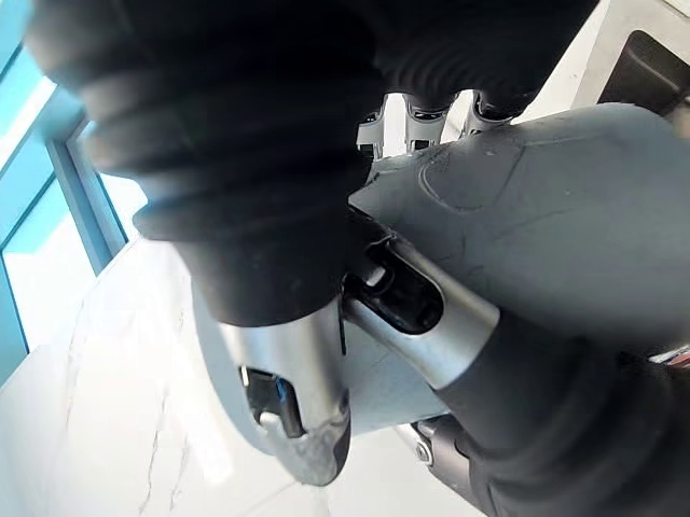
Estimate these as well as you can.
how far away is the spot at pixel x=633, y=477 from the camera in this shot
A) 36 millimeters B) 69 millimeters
B) 69 millimeters
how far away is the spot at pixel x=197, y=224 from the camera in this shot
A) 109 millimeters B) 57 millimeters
B) 57 millimeters
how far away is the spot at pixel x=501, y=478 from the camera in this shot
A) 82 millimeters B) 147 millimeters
A) 82 millimeters
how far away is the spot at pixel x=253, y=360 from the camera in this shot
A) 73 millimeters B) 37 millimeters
A) 73 millimeters
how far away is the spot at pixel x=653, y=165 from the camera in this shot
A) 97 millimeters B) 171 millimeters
A) 97 millimeters
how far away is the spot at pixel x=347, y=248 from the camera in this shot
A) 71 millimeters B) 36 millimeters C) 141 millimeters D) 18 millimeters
A) 71 millimeters
